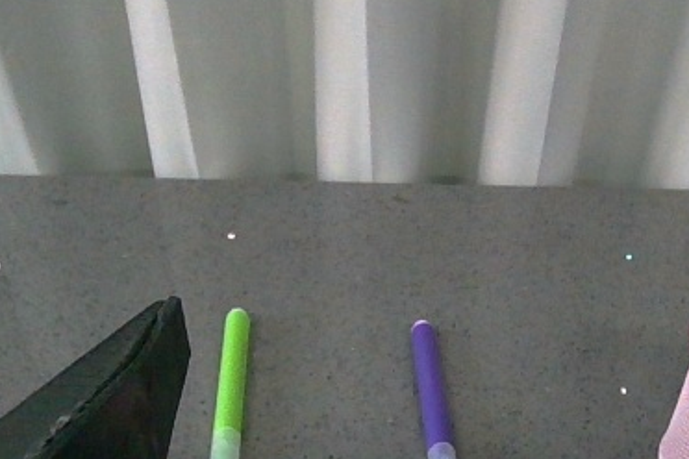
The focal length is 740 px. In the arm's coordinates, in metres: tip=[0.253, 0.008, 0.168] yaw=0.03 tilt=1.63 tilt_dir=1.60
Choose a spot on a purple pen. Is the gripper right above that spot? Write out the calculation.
Purple pen: at (430, 378)
Going straight down, the gripper lands: below the image
Error right in the image ≈ 0.011 m
Error up in the image ≈ 0.267 m
Image right, in the arm's axes = (cos(yaw), sin(yaw)) = (cos(0.03), sin(0.03)) = (1.000, 0.030)
Image up, in the arm's axes = (-sin(yaw), cos(yaw)) = (-0.030, 1.000)
Move = error right · image right + error up · image up = 0.011 · (1.000, 0.030) + 0.267 · (-0.030, 1.000) = (0.003, 0.267) m
New position = tip + move = (0.253, 0.008) + (0.003, 0.267) = (0.256, 0.275) m
Distance to move = √(0.003² + 0.267²) = 0.267 m
Lined up (within 0.02 m)? 0.267 ≥ 0.02, so no
